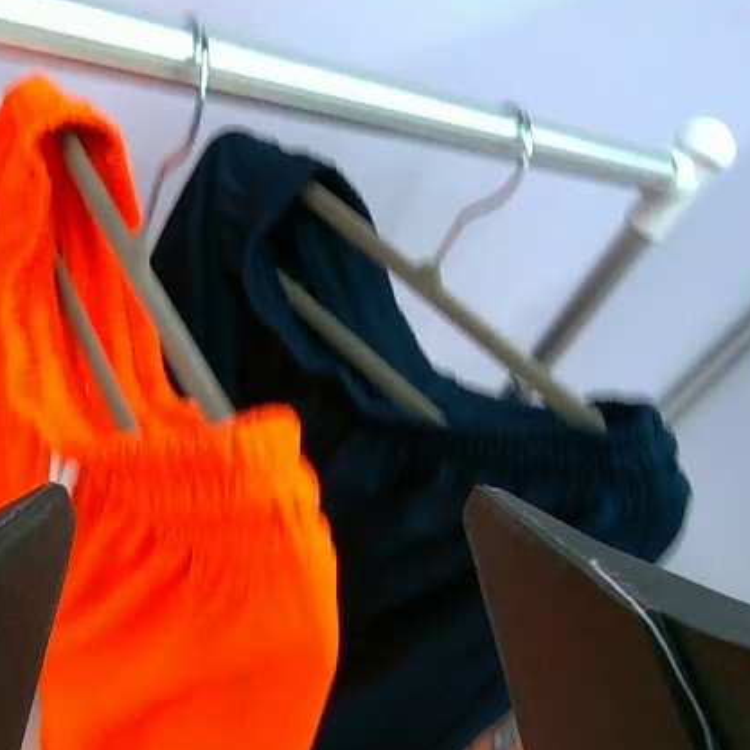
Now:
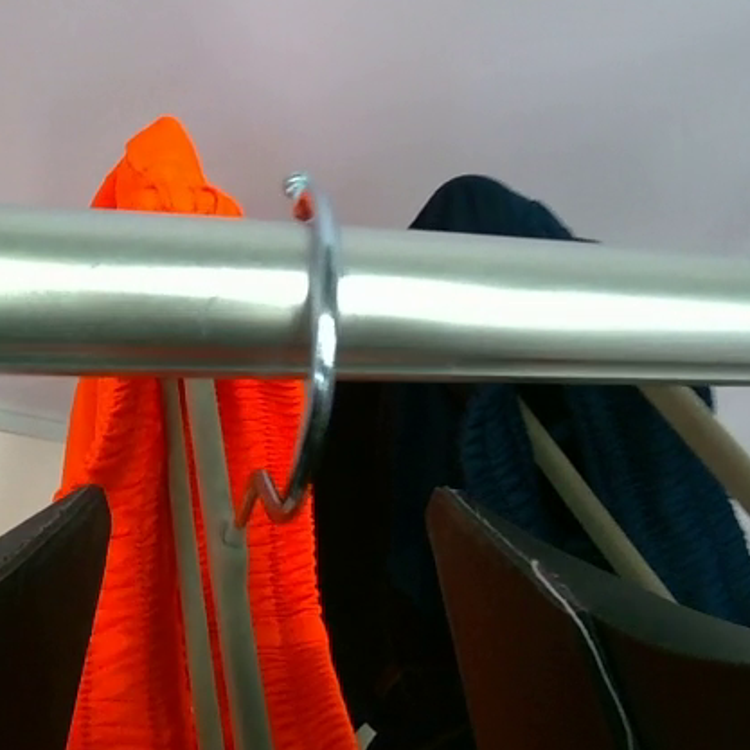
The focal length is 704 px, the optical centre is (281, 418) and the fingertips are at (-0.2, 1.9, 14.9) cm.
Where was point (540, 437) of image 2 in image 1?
[290, 286]
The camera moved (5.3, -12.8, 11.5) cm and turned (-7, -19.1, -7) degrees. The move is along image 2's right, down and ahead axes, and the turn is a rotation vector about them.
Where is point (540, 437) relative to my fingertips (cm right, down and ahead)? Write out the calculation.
In image 1: (290, 286)
Lens distortion: small
Without the rotation = (290, 286) rotated by (7, 19.1, 7) degrees = (563, 199)
Disparity in y = 199 - 437 = -238 px
Pixels from centre = 199 - 418 = -219 px
Depth = (focal length · move down - pixels from centre · move ahead) / disparity = (704 · (-12.8) - (-219) · 11.5) / (-238) = (-9011.2 - (-2518.5)) / (-238) = -6492.7 / (-238) = 27.3 cm
Right of the camera = (x - centre x) · depth / focal length = (540 - 281) · 27.3 / 704 = 10.0 cm
Down from the camera = (y - centre y) · depth / focal length = (437 - 418) · 27.3 / 704 = 0.7 cm
Offset = (right, down, depth) - fingertips = (10.0, 0.7, 27.3) - (-0.2, 1.9, 14.9) = (10.2, -1.2, 12.4) cm
Is that point where the fingertips would close? no
